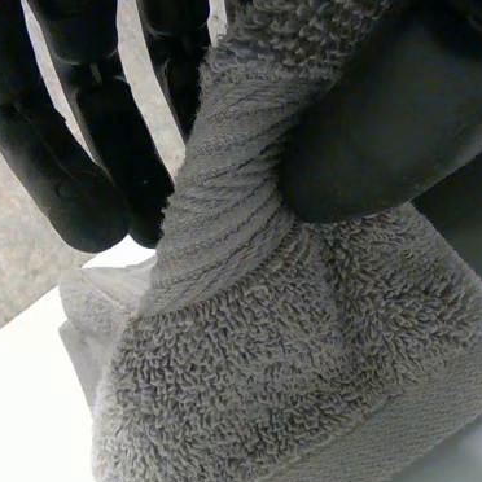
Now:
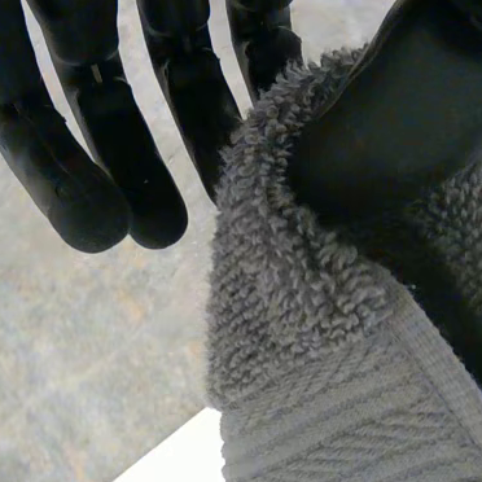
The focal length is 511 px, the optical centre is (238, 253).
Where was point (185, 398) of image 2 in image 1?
[1, 304]
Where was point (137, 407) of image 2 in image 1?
out of view
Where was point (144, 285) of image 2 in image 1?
out of view
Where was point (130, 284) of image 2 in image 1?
out of view
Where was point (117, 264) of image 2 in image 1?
out of view
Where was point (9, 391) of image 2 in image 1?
out of view
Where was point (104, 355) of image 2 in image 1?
out of view
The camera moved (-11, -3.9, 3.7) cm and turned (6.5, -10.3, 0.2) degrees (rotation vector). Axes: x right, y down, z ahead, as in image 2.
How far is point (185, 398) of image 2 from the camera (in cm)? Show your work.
In image 1: (1, 304)
Lens distortion: small
Without the rotation = (1, 304) rotated by (-6.5, 10.3, -0.2) degrees = (102, 359)
Shift in x = 102 - 185 = -83 px
Pixels from centre = 102 - 238 = -136 px
Depth = (focal length * move right - pixels from centre * move ahead) / shift = (511 * (-11) - (-136) * 3.7) / (-83) = (-5621 - (-503.2)) / (-83) = -5117.8 / (-83) = 61.7 cm
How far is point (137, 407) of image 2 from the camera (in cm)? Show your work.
In image 1: out of view, so can't triangulate
Depth by eye ~ 59.6 cm
